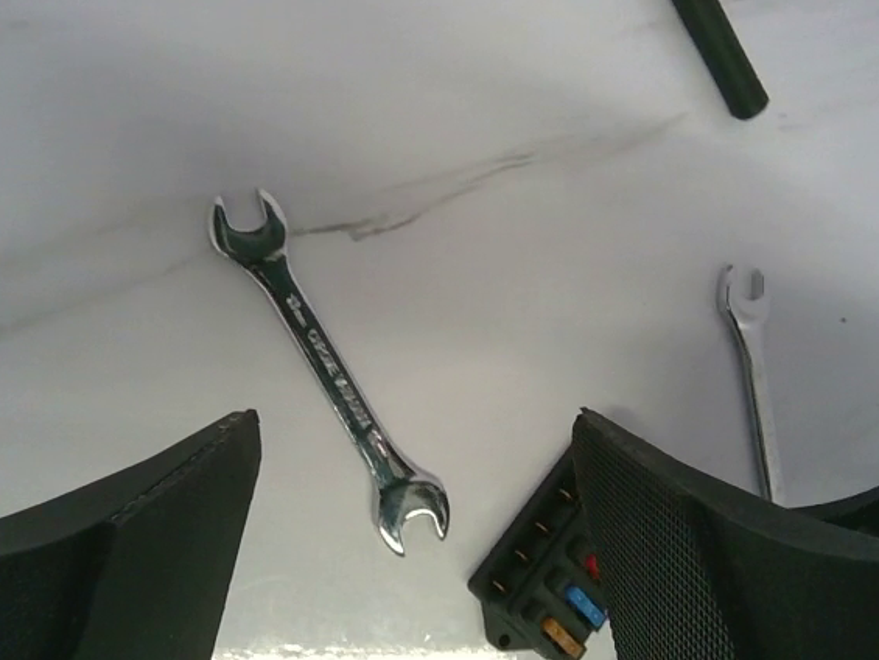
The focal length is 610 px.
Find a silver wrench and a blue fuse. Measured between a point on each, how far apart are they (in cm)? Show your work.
Silver wrench: at (406, 491), depth ≈ 24.4 cm
Blue fuse: at (579, 600), depth ≈ 25.2 cm
Gap in the image plane ≈ 8.6 cm
Depth gap = 25.2 − 24.4 = 0.8 cm
Total distance = √(gap in the image plane² + depth gap²) = √(8.6² + 0.8²) = 8.6 cm
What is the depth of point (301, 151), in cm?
23.7
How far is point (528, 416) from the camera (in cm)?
27.2
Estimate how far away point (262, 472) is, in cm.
22.8
